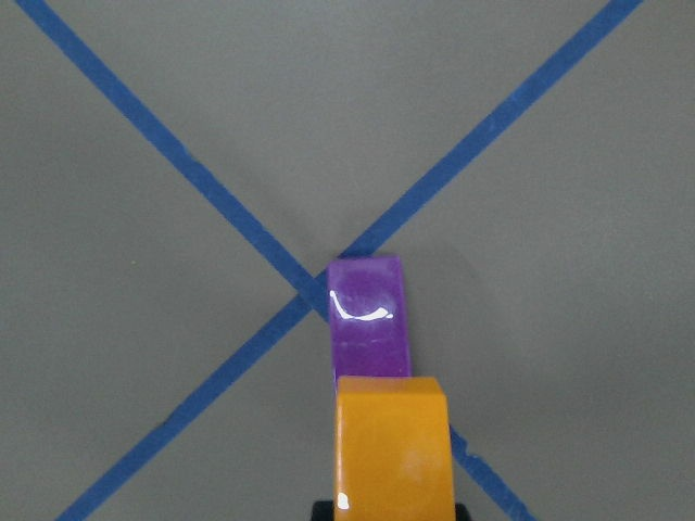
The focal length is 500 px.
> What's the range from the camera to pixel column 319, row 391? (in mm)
approx. 233 millimetres
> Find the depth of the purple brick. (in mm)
approx. 199 millimetres
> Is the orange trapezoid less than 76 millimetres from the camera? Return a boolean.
false
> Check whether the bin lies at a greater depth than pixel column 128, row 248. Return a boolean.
I can't see the bin here.
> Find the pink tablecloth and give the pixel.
I don't see a pink tablecloth.
